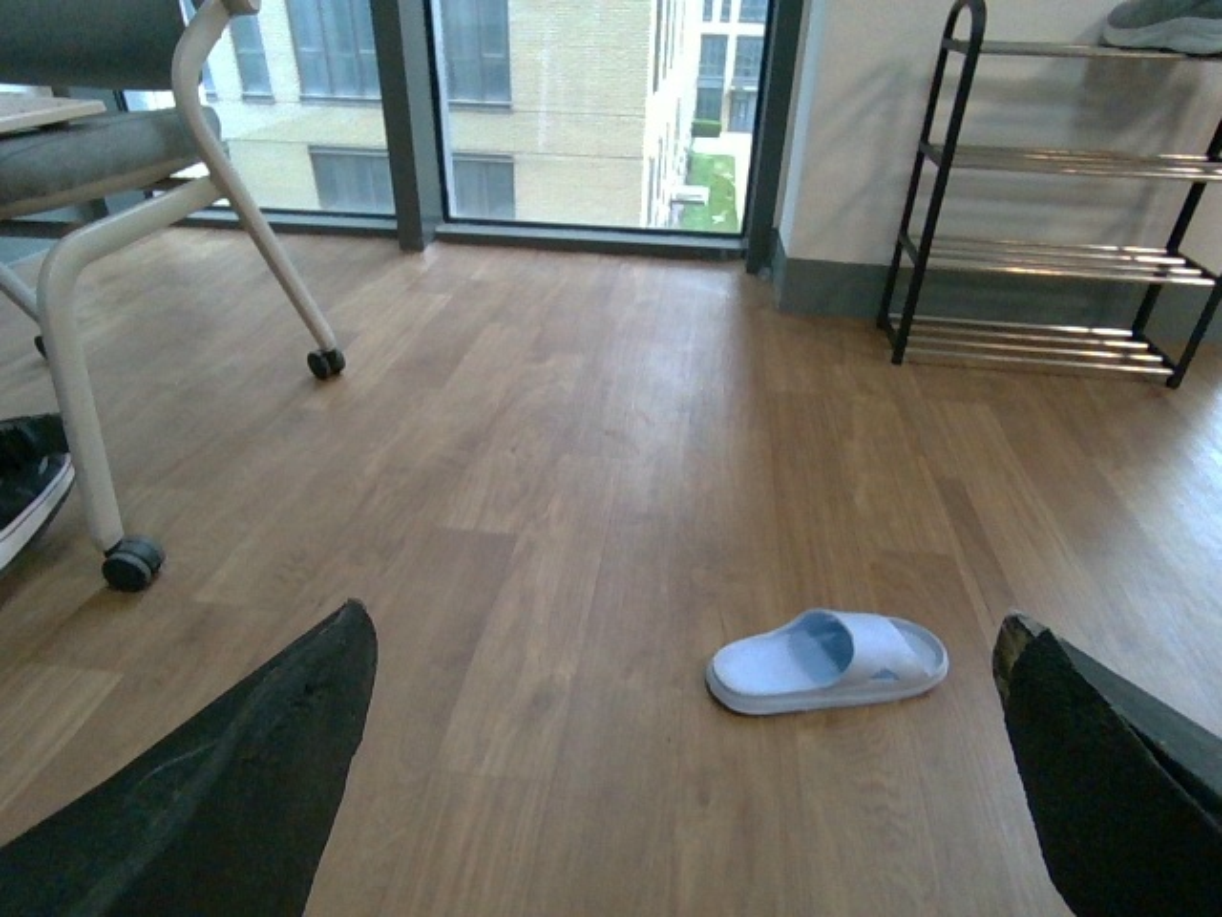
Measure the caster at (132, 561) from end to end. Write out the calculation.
True size ≈ 6.1 cm
Edge pixels: (118, 590), (144, 538)
Apparent size = √((144 − 118)² + (590 − 538)²) = 58 px
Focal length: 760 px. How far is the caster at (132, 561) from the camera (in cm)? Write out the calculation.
Distance = focal length × true size / apparent size = 760 × 6.1 / 58 = 79.9 cm
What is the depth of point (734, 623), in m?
0.811
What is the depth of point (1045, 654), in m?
0.089
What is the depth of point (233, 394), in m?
1.268
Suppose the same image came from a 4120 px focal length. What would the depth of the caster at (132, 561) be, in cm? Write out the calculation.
Distance = focal length × true size / apparent size = 4120 × 6.1 / 58 = 433.3 cm
